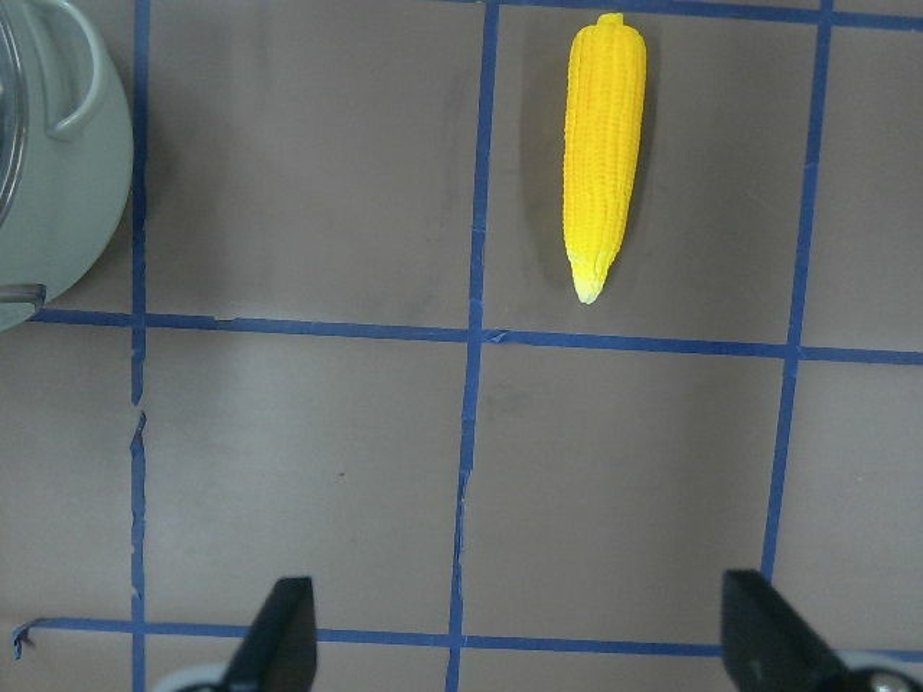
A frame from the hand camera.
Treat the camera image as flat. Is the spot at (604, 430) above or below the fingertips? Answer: above
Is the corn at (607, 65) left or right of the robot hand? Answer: right
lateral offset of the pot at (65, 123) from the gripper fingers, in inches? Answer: 8.8 in left
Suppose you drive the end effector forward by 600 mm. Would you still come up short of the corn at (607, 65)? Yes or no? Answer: no
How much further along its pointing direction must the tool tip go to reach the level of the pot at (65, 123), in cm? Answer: approx. 20.4 cm
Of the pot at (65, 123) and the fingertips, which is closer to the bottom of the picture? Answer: the fingertips
